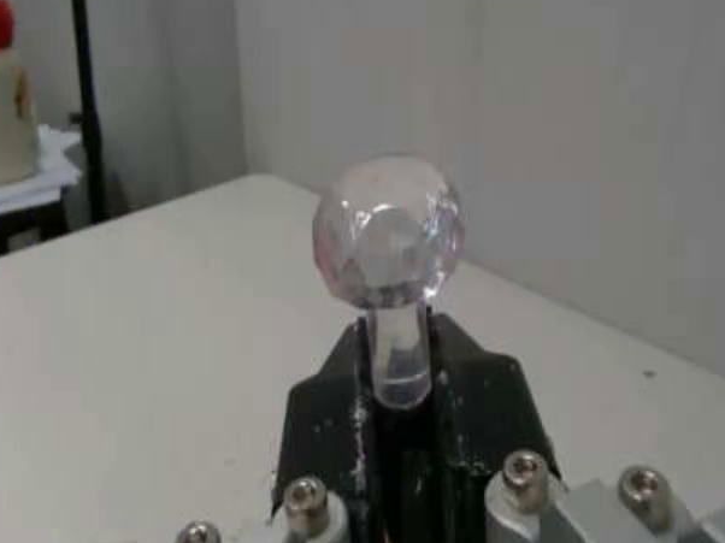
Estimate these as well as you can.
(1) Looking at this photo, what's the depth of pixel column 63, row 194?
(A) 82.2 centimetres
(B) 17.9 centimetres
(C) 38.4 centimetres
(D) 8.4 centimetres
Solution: A
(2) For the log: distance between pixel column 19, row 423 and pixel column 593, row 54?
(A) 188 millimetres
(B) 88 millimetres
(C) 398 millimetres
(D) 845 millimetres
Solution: C
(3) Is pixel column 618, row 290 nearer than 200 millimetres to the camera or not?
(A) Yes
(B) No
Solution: B
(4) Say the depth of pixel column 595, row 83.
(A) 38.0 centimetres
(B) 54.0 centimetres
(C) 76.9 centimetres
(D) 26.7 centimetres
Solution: A
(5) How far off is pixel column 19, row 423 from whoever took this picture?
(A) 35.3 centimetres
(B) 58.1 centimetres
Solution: A
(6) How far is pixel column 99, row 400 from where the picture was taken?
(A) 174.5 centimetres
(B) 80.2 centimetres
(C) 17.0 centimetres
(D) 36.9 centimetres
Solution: D
